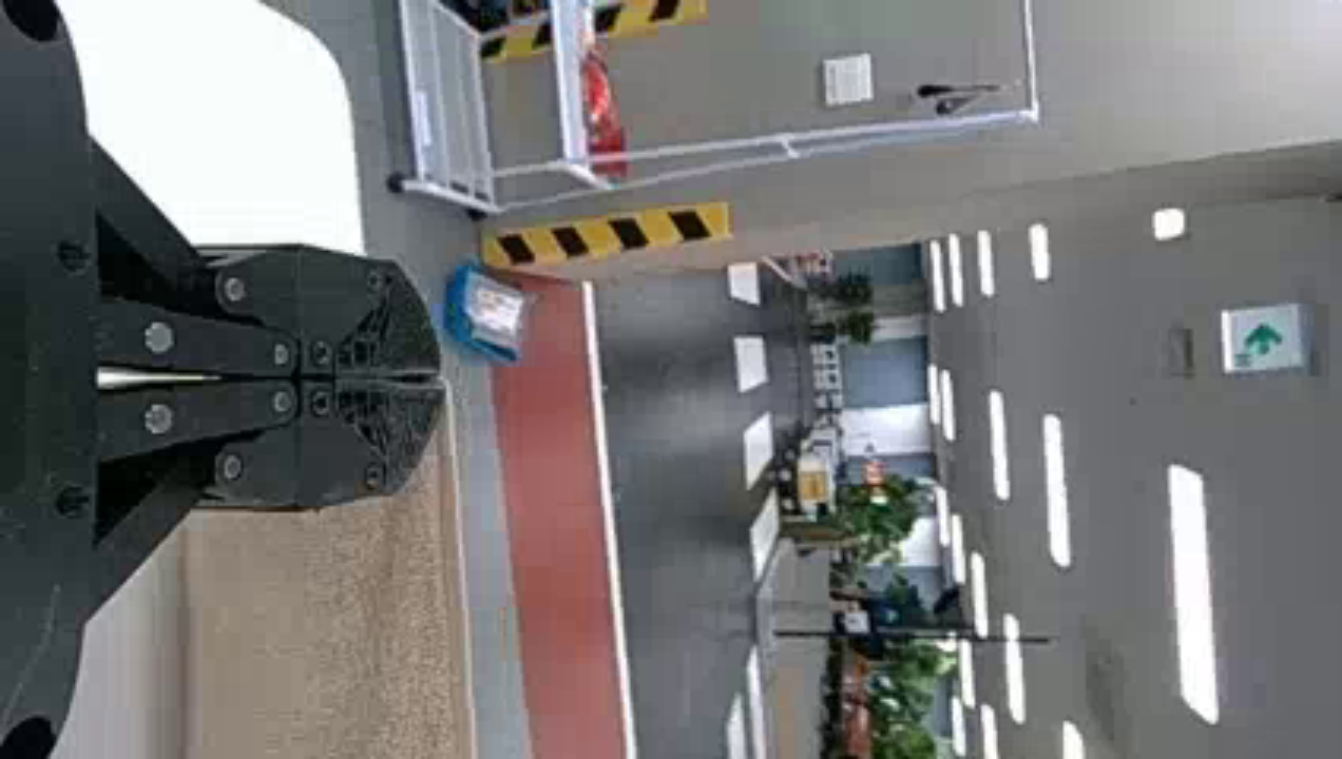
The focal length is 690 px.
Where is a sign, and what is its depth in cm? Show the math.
Position in the image: (1264, 339)
Edges: (1261, 309), (1267, 369)
Size in pixels = sqrt((1267 - 1261)^2 + (369 - 309)^2) = 60 px
True size: about 21.3 cm
Distance from the camera = focal length * true size / size in pixels = 690 * 21.3 / 60 = 244.9 cm
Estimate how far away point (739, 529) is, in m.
6.010
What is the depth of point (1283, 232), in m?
2.515
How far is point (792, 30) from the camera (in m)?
1.885
